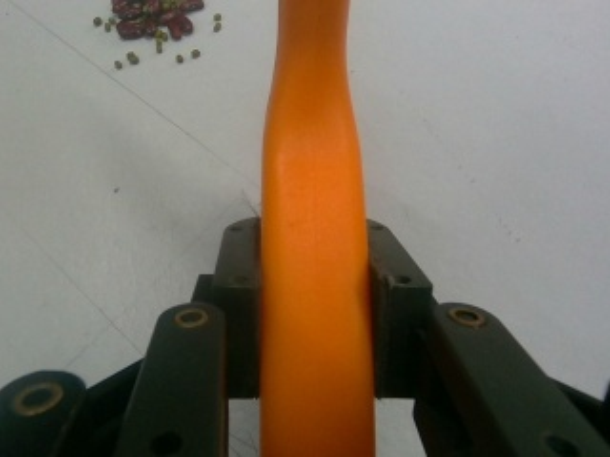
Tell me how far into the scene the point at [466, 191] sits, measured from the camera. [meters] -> About 0.209 m.
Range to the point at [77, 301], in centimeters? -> About 17.7 cm.
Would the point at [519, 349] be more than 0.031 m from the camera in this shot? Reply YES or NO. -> YES.
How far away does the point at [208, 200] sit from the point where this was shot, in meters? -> About 0.201 m.
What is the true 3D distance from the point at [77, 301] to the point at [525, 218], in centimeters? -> About 21.1 cm.
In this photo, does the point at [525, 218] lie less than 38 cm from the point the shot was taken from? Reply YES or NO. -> YES.
